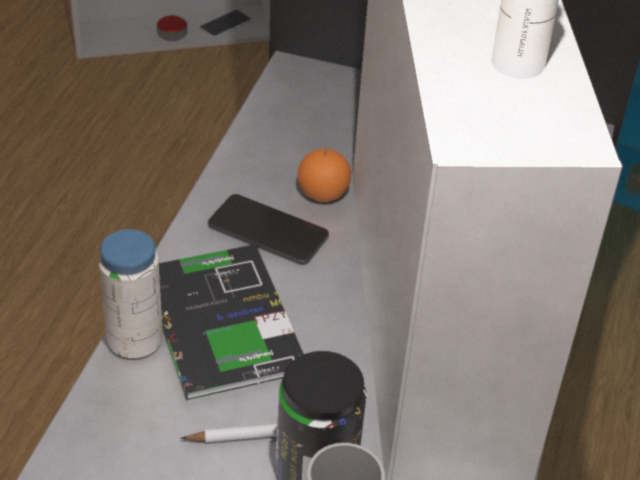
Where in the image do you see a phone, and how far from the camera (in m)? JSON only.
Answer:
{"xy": [268, 229], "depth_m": 1.596}

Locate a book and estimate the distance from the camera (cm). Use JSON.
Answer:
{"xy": [224, 322], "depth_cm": 146.6}

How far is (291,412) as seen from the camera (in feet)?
3.988

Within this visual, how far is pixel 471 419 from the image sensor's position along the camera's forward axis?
123.3 centimetres

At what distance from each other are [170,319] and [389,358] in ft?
1.017

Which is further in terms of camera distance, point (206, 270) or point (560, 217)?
point (206, 270)

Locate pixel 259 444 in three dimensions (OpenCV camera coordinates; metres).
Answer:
(-0.067, 0.225, 1.352)

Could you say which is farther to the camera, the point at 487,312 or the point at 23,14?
the point at 23,14

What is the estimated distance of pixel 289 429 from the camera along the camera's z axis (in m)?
1.231

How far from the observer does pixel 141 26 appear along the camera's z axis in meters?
3.467

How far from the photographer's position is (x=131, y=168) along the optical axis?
303.6 cm

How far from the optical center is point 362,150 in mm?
1556

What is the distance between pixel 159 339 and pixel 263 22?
2204mm

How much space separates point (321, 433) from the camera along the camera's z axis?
1.213 metres

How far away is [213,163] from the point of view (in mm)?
1701

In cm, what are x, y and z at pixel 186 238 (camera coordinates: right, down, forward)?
(-17.3, -0.2, 158.8)

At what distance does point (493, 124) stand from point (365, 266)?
49.8 cm

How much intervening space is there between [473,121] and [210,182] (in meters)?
0.682

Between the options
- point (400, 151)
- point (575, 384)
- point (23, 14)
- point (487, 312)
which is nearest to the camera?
point (487, 312)
